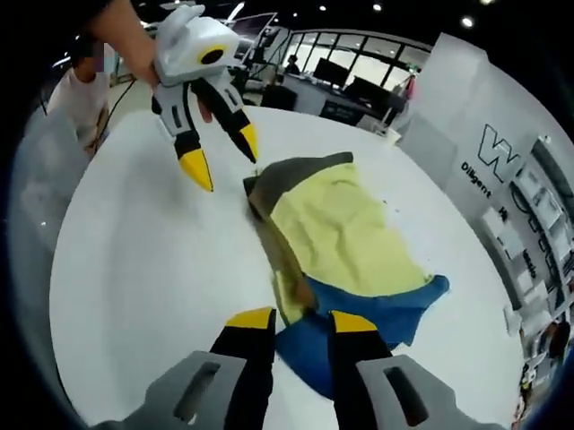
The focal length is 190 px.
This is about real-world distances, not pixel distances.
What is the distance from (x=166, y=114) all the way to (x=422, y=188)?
0.715 meters

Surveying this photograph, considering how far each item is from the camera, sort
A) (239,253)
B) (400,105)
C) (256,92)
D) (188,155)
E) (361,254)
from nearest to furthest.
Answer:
(188,155) < (239,253) < (361,254) < (400,105) < (256,92)

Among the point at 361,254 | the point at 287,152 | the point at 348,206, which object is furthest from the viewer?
the point at 287,152

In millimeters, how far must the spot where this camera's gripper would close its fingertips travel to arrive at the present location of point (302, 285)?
37

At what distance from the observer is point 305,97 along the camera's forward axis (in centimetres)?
196.0

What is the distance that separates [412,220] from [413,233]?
4.2 centimetres

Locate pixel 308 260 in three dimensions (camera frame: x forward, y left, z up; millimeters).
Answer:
(197, -11, -38)

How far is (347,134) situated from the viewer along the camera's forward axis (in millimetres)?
620

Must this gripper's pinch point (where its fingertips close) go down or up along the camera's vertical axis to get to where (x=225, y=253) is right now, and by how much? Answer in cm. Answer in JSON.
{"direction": "up", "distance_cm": 2.4}

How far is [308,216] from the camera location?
0.784ft

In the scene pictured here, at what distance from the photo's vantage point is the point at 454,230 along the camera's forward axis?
0.455 meters

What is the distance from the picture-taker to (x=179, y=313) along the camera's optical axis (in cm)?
13.0

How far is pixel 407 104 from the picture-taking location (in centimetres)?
178.9

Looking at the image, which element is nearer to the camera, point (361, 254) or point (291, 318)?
point (291, 318)

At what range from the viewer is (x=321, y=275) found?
19.1 cm

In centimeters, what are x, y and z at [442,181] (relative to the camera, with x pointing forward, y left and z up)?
(93.8, -93.0, 27.2)

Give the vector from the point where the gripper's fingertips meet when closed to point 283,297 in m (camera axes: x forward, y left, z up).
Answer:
(0.041, 0.024, -0.014)

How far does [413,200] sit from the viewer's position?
445mm

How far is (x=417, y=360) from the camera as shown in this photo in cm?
15.9

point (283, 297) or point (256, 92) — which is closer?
point (283, 297)

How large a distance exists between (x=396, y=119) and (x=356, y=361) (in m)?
2.720

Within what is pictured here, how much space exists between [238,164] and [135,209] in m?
0.177

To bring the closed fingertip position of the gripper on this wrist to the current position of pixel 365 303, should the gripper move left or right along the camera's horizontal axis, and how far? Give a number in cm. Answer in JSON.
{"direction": "right", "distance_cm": 6.2}

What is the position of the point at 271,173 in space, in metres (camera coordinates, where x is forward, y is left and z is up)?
(0.265, 0.038, 0.072)

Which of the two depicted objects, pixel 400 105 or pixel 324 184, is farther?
pixel 400 105

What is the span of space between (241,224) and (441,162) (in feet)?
4.088

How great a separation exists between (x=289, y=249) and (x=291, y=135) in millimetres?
344
